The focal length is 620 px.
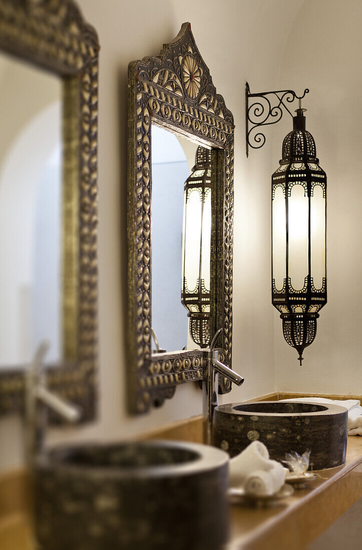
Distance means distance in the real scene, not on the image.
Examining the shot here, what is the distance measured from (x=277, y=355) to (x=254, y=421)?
2.42 feet

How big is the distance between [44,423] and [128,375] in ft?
1.23

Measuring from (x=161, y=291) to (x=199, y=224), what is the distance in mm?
241

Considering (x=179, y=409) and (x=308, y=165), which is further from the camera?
(x=308, y=165)

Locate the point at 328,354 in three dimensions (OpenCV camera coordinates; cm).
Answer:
(46, 25, 195)

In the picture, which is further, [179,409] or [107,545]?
[179,409]

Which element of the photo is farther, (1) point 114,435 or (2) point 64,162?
(1) point 114,435

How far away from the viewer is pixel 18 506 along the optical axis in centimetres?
77

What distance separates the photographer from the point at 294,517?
1.04m

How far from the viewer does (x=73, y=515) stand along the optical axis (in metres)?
0.69

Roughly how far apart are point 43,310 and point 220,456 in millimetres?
315

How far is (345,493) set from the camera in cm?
133

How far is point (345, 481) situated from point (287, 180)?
0.81 m

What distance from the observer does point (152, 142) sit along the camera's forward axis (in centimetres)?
126

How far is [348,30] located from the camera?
1.97m

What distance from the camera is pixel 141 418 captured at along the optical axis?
120 centimetres

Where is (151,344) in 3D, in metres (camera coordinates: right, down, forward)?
(-0.06, 0.14, 1.23)

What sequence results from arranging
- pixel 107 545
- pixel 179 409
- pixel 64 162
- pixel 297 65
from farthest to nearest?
pixel 297 65 → pixel 179 409 → pixel 64 162 → pixel 107 545

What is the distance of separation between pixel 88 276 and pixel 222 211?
65cm

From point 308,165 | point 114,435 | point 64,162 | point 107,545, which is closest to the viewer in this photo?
point 107,545

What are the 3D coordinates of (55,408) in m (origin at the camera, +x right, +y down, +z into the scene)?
(-0.16, 0.17, 0.79)

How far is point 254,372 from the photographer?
1.84 meters

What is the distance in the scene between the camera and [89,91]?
1.02m
